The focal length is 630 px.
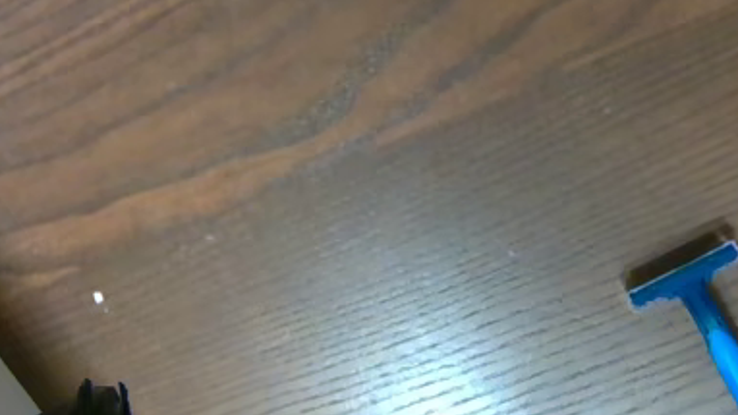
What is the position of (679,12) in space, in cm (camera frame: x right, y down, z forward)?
(10.6, -6.7, 20.4)

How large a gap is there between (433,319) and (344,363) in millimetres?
43

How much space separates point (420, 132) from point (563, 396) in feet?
0.39

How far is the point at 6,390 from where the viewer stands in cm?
29.2

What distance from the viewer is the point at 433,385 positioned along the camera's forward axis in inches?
10.00

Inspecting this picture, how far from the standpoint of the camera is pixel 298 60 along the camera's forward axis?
0.24 meters

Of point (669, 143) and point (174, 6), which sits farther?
point (174, 6)

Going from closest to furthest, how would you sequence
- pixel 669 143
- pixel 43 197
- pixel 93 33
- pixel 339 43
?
pixel 669 143, pixel 339 43, pixel 93 33, pixel 43 197

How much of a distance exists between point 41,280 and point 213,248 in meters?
0.08

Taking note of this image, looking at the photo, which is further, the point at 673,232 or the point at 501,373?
the point at 501,373

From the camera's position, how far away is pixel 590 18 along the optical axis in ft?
0.69

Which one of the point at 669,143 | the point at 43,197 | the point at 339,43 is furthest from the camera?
the point at 43,197

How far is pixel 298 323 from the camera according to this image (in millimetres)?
262

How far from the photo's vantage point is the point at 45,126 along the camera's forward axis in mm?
270

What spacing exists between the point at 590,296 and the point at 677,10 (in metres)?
0.11

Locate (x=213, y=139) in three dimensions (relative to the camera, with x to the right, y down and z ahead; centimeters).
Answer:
(-6.0, -2.7, 25.4)

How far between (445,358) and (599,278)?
0.07 m

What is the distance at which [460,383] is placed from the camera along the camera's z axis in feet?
0.82

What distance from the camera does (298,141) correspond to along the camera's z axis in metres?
0.25

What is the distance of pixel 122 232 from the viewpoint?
272 millimetres

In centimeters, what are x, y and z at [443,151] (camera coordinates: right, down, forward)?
(2.8, -2.1, 23.3)

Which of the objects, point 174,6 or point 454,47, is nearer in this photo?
point 454,47

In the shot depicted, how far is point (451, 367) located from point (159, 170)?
14.2 centimetres
